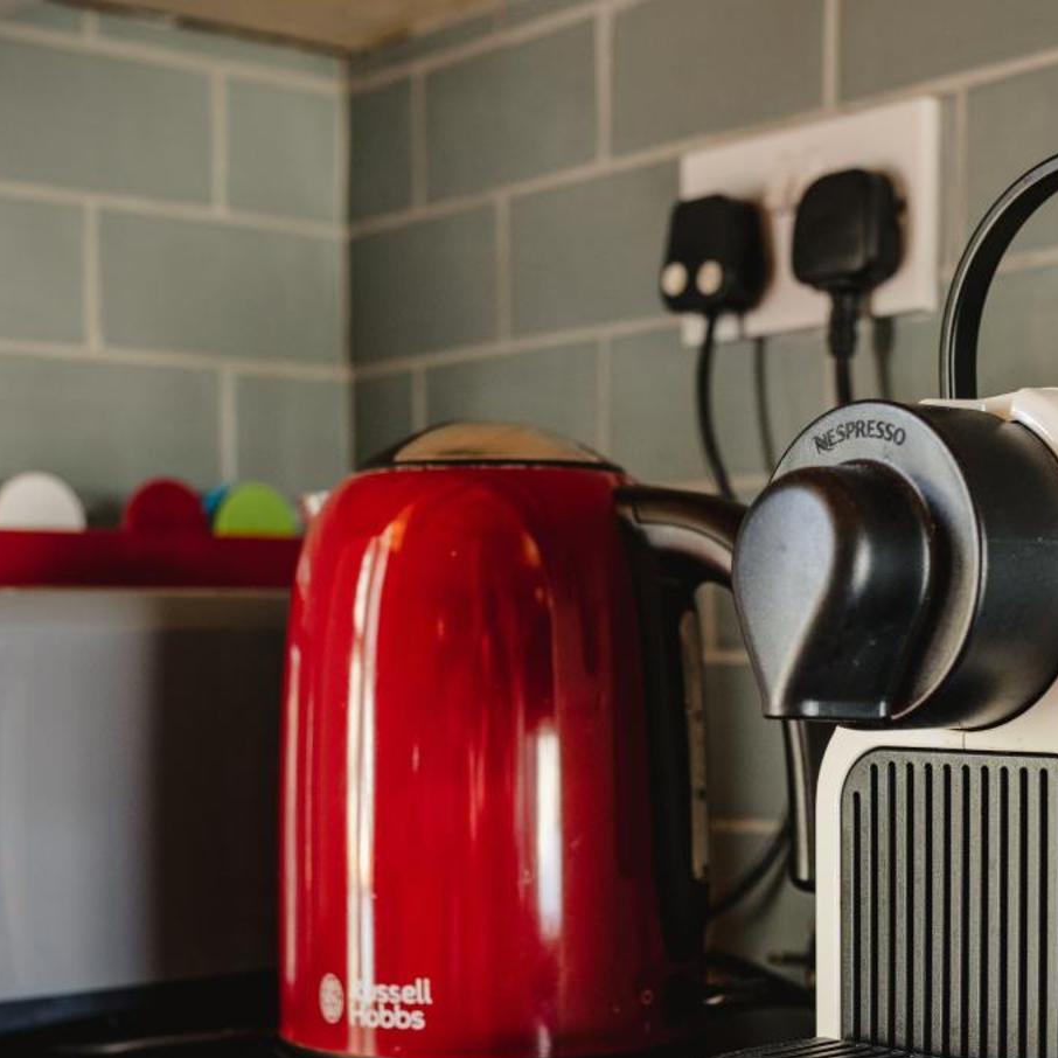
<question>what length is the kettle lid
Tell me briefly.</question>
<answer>About 82 millimetres.</answer>
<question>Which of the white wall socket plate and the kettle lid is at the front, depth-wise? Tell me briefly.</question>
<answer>Going with the kettle lid.</answer>
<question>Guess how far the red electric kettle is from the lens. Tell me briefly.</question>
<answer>Somewhere near 1109 millimetres.</answer>
